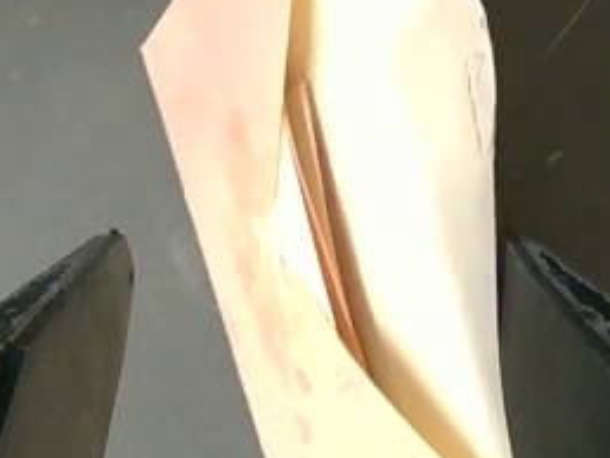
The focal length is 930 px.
### What's the camera's distance to the point at (176, 317)? I need it in cm. Format: JSON
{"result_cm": 30.3}

### what's the real distance the point at (566, 86) to the point at (176, 317)
I need it in cm. Format: JSON
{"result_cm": 15.6}

### From where this photo was taken, how far away is the point at (556, 112)? I need it in cm. Format: JSON
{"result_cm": 19.9}

### What is the distance between the camera and the point at (528, 48)? I need it in cm. Format: JSON
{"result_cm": 20.1}

### How far back from the lens is the point at (566, 86)? I need it in cm. Format: JSON
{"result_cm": 19.6}

### Of the point at (540, 140) and the point at (36, 36), is the latter farther from the camera? Format: JSON
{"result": true}

### Camera-to-point at (147, 355) range? I need it in cm. Format: JSON
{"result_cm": 31.5}

### distance the point at (147, 355) and the point at (528, 48)
I need it in cm. Format: JSON
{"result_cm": 17.3}

